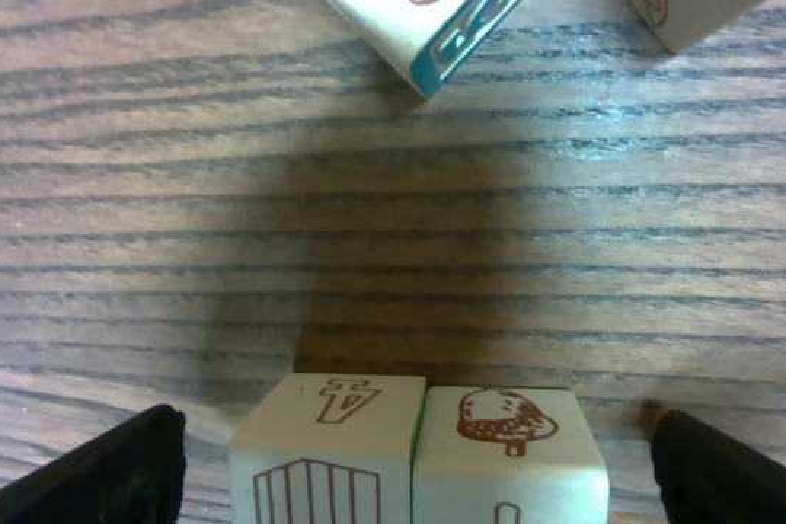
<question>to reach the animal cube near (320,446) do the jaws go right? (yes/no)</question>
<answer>No</answer>
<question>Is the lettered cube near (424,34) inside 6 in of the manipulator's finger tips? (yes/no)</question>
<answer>Yes</answer>
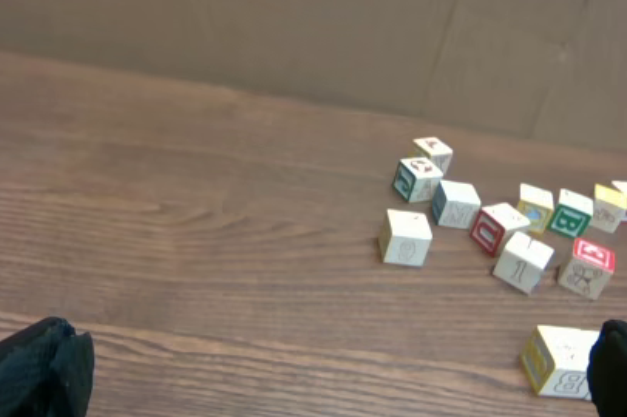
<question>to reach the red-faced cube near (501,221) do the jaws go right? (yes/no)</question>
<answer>Yes</answer>
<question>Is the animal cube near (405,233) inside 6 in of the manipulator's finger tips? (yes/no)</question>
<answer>No</answer>
